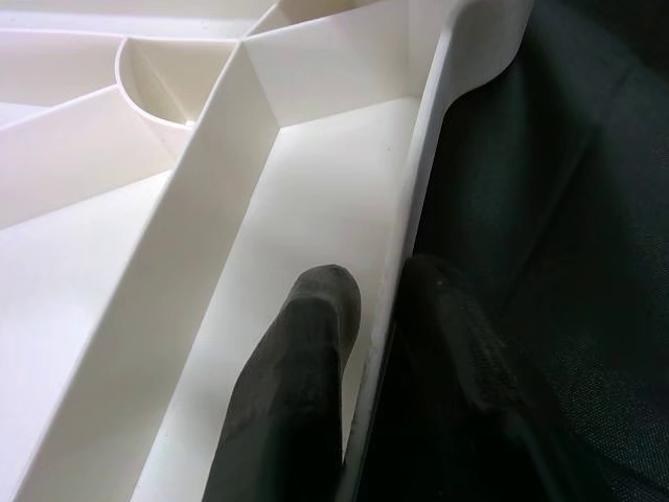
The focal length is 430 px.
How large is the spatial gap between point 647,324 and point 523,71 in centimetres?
9.0

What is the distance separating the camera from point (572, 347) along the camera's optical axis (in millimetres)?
97

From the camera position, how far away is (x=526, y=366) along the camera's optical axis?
62mm

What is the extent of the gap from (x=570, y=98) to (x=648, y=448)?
10.0cm

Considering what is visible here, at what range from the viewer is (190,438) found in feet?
0.40

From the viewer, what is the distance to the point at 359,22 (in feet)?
0.46

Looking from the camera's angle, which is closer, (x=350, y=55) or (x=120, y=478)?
(x=120, y=478)

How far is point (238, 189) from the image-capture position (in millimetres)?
154

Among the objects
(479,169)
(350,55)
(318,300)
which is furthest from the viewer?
(350,55)

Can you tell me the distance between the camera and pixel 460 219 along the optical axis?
0.397ft

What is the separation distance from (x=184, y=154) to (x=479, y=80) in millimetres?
96

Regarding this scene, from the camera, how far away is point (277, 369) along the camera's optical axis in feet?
0.20

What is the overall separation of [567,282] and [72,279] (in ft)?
0.57

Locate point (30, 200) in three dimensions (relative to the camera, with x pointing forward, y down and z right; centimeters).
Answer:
(18.5, -2.2, -13.4)

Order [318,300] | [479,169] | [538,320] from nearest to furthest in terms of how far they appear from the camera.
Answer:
[318,300]
[538,320]
[479,169]

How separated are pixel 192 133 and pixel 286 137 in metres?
0.05

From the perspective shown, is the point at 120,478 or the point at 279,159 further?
the point at 279,159

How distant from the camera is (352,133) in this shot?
159mm

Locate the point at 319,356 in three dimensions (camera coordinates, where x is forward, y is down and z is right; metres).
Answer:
(0.063, 0.016, -0.003)

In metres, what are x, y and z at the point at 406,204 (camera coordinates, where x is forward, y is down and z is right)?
(0.088, -0.009, 0.014)

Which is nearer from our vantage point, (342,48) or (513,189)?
(513,189)

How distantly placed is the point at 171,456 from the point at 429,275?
0.09 m

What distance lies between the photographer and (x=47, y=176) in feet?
0.58
